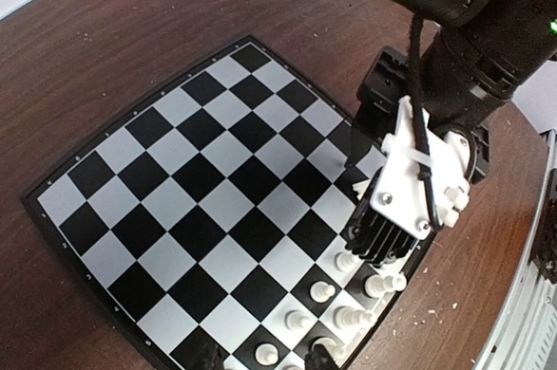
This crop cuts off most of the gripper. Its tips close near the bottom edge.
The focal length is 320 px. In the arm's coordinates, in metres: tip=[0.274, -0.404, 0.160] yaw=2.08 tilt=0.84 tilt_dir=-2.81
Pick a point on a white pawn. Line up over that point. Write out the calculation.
White pawn: pixel (378, 286)
Where the gripper would land: (227, 337)
Gap right in the image ≈ 0.115 m
Gap up in the image ≈ 0.038 m
Image right, in the arm's axes = (cos(yaw), sin(yaw)) = (cos(2.08), sin(2.08)) = (-0.487, 0.873)
Image up, in the arm's axes = (-sin(yaw), cos(yaw)) = (-0.873, -0.487)
Move = gap right * image right + gap up * image up = 0.115 * (-0.487, 0.873) + 0.038 * (-0.873, -0.487) = (-0.089, 0.082) m
New position = tip + move = (0.274, -0.404) + (-0.089, 0.082) = (0.185, -0.322) m
Length of the move = sqrt((-0.089)^2 + 0.082^2) = 0.121 m
Already lined up (within 0.02 m)? 0.121 >= 0.02, so no
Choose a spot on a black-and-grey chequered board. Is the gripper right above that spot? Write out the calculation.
Black-and-grey chequered board: pixel (201, 212)
Where the gripper would land: (227, 337)
Gap right in the image ≈ -0.024 m
Gap up in the image ≈ 0.092 m
Image right, in the arm's axes = (cos(yaw), sin(yaw)) = (cos(2.08), sin(2.08)) = (-0.487, 0.873)
Image up, in the arm's axes = (-sin(yaw), cos(yaw)) = (-0.873, -0.487)
Move = gap right * image right + gap up * image up = -0.024 * (-0.487, 0.873) + 0.092 * (-0.873, -0.487) = (-0.069, -0.066) m
New position = tip + move = (0.274, -0.404) + (-0.069, -0.066) = (0.205, -0.470) m
Length of the move = sqrt((-0.069)^2 + (-0.066)^2) = 0.095 m
Lined up (within 0.02 m)? 0.095 >= 0.02, so no
